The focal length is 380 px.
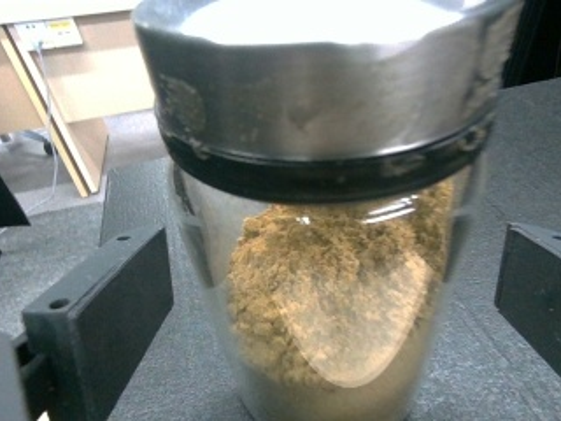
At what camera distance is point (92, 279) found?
0.071 m

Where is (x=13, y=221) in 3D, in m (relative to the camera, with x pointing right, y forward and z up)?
(-1.024, 1.511, -0.044)

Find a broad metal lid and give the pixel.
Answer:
(325, 79)

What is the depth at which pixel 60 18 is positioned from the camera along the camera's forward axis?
5.880 feet

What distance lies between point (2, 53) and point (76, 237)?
35.87 inches

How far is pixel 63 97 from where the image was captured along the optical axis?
201.6 centimetres

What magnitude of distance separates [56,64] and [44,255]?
929 mm

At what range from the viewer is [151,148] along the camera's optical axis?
272.7cm

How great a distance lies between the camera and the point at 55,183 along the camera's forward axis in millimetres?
2337

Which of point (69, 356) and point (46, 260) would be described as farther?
point (46, 260)

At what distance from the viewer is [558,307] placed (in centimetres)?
7.6

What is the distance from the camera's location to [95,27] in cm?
186.3

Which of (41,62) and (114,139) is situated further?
(114,139)

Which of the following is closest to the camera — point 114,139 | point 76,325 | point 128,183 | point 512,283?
point 76,325

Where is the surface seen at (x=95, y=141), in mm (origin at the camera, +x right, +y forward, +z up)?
(-1206, 2554, 454)

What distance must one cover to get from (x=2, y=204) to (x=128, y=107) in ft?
2.949

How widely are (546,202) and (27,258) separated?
2044 millimetres

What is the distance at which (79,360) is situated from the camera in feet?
0.207
